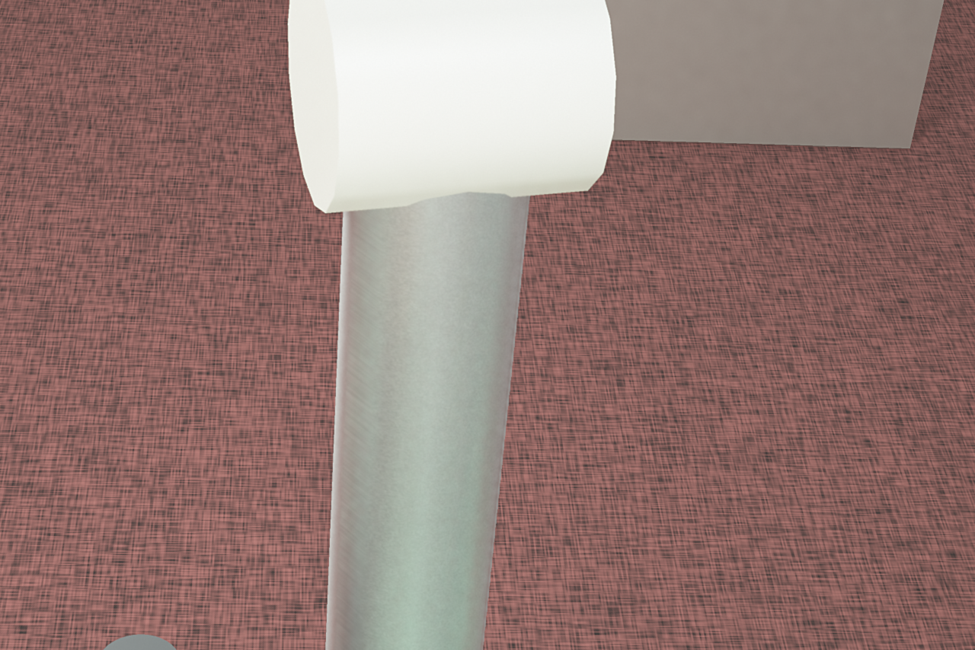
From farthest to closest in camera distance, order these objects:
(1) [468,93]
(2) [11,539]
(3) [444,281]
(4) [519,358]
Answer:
(4) [519,358]
(2) [11,539]
(3) [444,281]
(1) [468,93]

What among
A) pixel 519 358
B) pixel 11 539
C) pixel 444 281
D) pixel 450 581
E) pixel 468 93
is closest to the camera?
pixel 468 93

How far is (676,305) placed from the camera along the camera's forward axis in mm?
2536

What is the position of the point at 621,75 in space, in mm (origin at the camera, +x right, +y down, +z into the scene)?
(180, -334, 2775)

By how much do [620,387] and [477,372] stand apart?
173.3cm

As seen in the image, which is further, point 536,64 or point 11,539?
point 11,539

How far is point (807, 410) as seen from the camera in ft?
7.830

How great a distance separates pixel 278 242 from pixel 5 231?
1.099 feet

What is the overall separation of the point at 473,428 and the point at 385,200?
100mm

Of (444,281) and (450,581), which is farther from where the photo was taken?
(450,581)

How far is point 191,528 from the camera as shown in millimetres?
2148

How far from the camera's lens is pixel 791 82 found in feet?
9.183

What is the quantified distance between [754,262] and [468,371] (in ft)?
6.523

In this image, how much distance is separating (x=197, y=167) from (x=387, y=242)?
6.906 feet

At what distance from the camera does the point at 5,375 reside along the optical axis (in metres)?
2.328

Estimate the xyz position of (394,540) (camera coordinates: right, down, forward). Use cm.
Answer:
(-3.2, 7.4, 70.7)

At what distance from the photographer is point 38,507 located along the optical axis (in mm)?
2157

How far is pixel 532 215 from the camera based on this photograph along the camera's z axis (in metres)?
2.674

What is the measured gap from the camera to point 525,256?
2.596 metres

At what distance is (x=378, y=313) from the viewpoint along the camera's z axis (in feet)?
2.149

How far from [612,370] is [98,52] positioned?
965mm

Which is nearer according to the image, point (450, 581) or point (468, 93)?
point (468, 93)

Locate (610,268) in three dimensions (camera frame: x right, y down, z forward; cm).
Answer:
(15.4, -7.1, 259.0)
